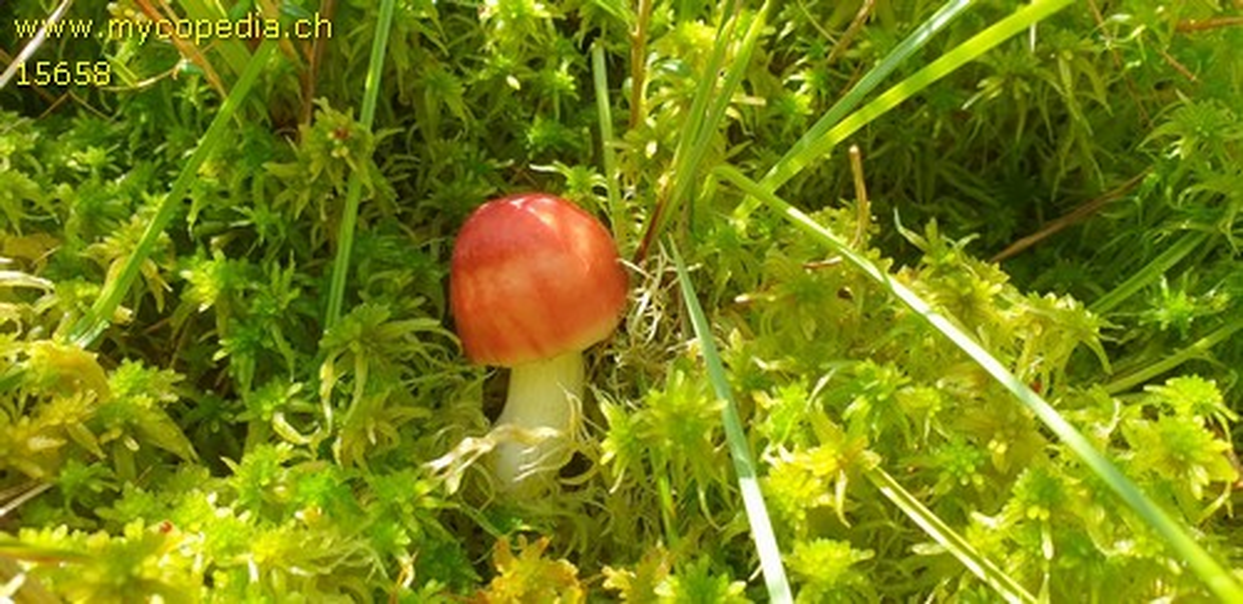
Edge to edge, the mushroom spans 27 mm.
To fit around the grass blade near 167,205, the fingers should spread 3 mm.
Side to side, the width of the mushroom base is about 13 mm.
